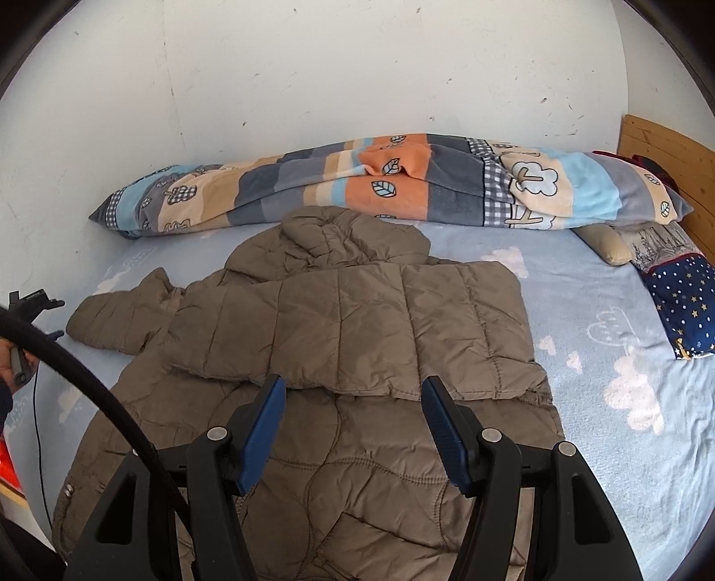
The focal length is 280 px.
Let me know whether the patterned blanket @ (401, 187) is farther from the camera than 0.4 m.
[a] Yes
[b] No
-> a
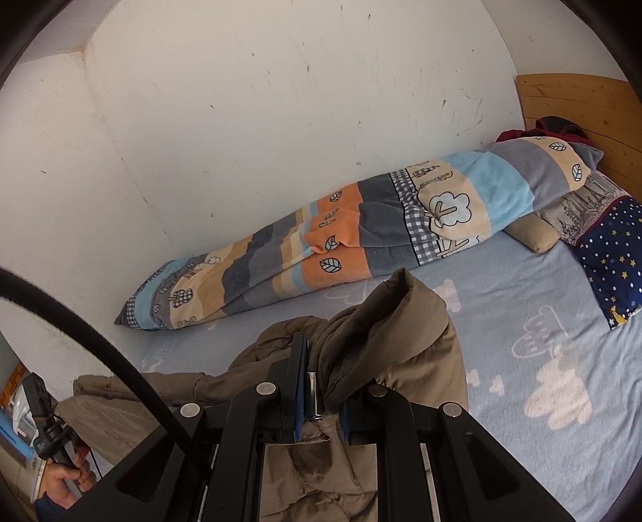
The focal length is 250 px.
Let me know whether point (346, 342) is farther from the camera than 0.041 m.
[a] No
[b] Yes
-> b
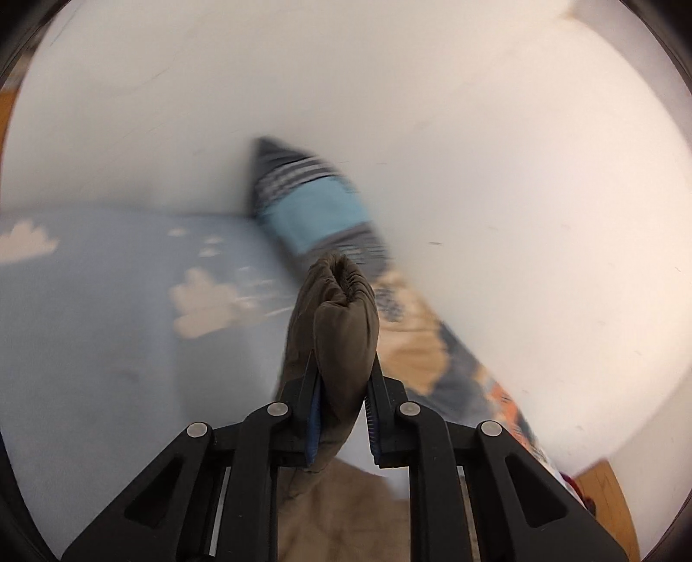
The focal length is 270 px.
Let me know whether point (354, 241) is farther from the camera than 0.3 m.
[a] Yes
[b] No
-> a
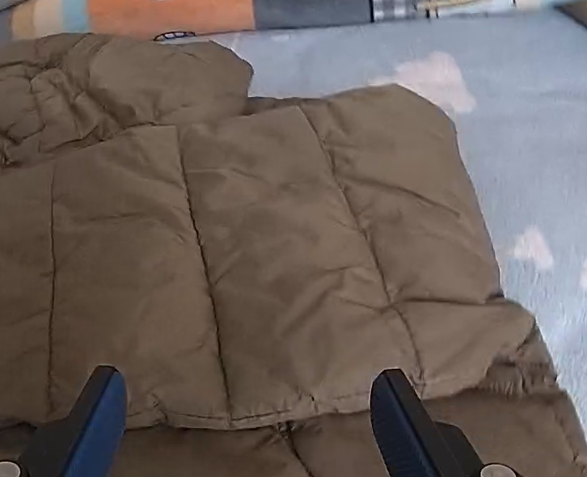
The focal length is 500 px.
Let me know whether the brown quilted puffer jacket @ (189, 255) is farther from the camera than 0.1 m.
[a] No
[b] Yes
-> b
